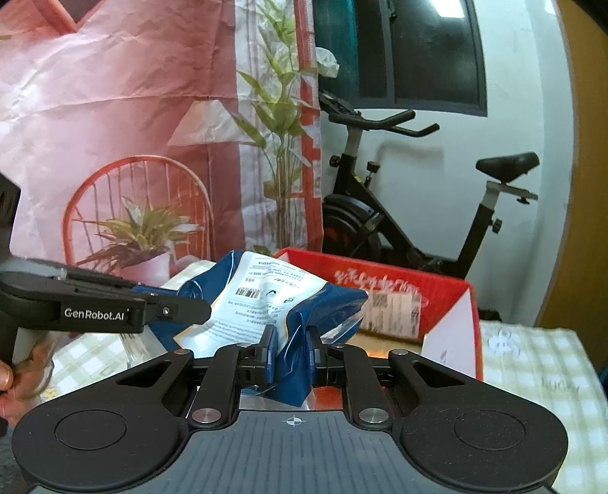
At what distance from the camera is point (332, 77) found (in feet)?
4.408

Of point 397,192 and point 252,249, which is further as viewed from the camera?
point 397,192

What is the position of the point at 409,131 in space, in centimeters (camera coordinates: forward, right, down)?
(108.1, 52.5, -59.4)

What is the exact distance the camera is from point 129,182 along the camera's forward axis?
0.552 metres

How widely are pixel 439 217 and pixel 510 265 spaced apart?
0.421 m

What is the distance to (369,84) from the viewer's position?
129.5cm

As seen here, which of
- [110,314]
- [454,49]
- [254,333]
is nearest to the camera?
[110,314]

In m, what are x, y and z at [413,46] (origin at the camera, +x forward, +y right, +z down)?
(1.036, 0.629, -1.134)

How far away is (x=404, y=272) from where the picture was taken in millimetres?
393

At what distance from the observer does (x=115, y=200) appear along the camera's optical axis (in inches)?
21.17

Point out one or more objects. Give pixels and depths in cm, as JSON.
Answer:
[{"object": "red box", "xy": [448, 300], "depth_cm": 36.9}]

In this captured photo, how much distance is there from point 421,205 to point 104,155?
1253 millimetres

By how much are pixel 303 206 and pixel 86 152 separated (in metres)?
0.766

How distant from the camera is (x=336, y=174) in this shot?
1191 millimetres

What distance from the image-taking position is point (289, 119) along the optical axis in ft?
2.892

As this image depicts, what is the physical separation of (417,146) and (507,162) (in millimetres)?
538

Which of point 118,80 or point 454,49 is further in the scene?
point 454,49

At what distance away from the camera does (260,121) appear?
794mm
